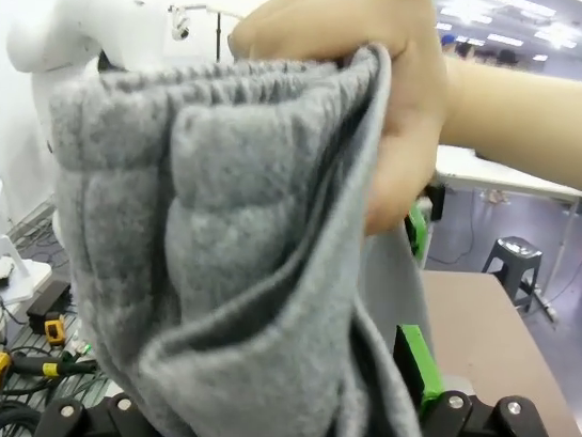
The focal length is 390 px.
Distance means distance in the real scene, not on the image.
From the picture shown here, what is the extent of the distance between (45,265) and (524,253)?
2.281 meters

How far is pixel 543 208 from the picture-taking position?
3.798 meters

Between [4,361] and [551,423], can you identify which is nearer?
[551,423]

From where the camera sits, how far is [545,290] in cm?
218.2

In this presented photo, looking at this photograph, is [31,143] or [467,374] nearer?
[467,374]

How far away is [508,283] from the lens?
2012 mm

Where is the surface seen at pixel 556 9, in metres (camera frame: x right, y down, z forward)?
(3.539, -2.822, 3.733)

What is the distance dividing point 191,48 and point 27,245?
6.666 feet

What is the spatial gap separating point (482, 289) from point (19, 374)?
1.063 metres

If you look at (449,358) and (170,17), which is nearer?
(449,358)

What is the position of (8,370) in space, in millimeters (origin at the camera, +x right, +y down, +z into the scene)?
(-615, 325, 632)

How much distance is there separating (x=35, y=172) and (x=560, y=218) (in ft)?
17.198

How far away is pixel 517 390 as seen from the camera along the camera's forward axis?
0.528 meters

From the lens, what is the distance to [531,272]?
6.806ft

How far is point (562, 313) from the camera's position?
2.064 m

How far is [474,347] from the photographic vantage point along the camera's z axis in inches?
24.99

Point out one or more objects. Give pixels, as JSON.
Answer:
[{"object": "fabric", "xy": [229, 282]}]

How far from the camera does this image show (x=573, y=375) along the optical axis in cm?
156.2
